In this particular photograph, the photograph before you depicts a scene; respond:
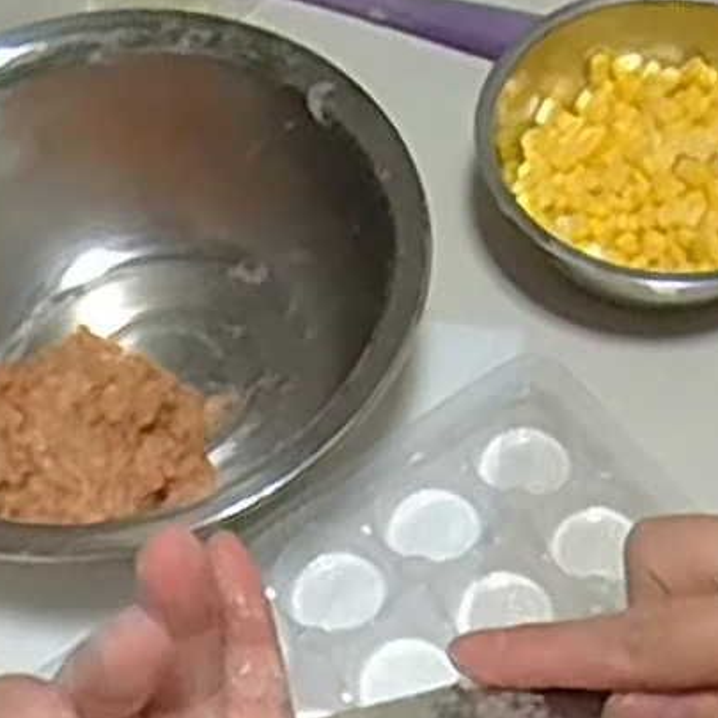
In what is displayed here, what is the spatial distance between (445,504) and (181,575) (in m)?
0.251

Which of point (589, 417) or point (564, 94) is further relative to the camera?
point (564, 94)

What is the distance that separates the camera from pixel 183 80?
50.9 cm

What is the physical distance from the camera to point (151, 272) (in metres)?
0.545

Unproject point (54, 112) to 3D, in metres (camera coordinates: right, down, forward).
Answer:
(-0.112, -0.089, 0.522)

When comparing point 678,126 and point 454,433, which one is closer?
point 454,433

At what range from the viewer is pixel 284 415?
0.512 meters

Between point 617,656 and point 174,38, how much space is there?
1.058 feet

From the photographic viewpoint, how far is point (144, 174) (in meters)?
0.528

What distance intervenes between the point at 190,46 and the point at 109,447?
14.9cm

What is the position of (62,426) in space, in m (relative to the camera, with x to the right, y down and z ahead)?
(-0.105, 0.025, 0.483)

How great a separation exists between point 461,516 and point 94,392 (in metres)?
0.139

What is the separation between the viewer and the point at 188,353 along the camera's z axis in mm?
530

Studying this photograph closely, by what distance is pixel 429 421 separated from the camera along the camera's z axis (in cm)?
48.9

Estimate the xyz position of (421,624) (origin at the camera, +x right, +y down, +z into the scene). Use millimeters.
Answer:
(21, 91, 444)

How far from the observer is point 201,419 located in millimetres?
506

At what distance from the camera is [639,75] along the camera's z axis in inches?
21.94

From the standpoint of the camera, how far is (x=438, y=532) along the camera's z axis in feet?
1.549

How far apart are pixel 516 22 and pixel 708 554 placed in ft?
1.191

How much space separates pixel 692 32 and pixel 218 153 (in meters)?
0.200
